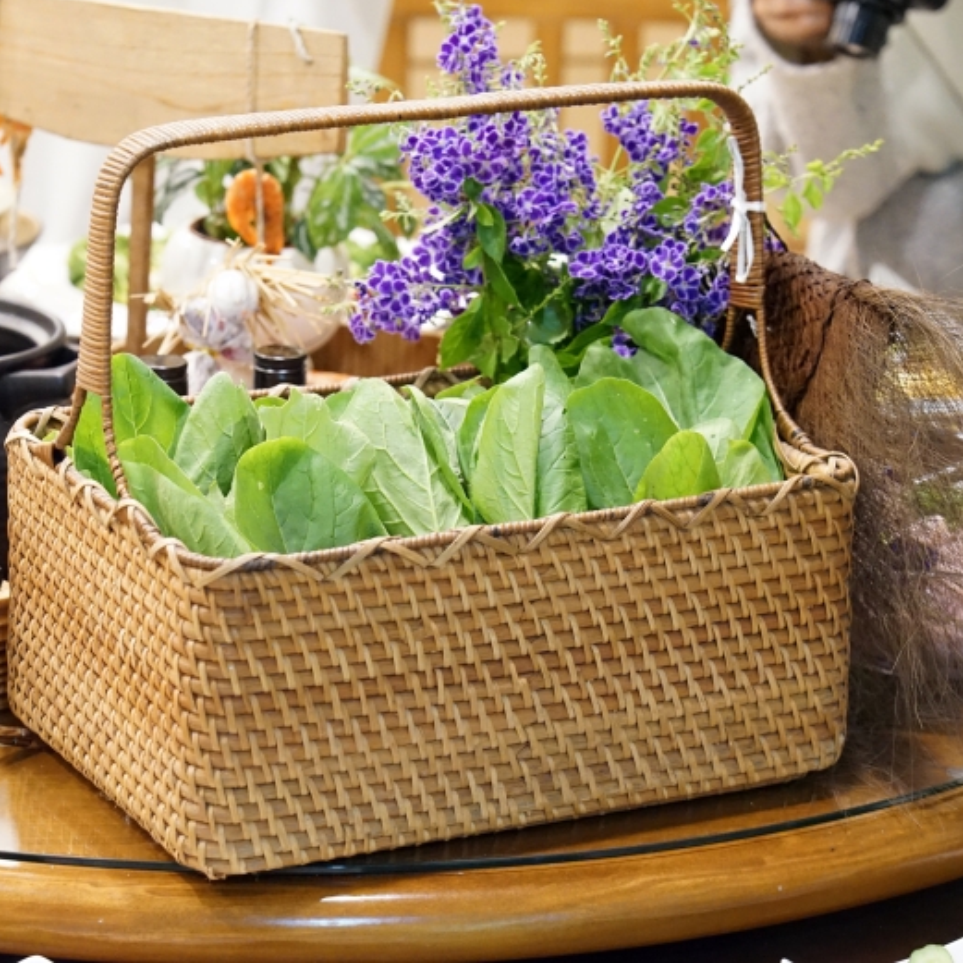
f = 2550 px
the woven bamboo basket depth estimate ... 1.35 m
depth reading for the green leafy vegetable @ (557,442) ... 1.44 m
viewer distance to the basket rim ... 1.34 m
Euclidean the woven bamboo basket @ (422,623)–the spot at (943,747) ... 0.37 m
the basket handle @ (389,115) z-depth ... 1.42 m
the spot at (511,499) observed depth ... 1.42 m
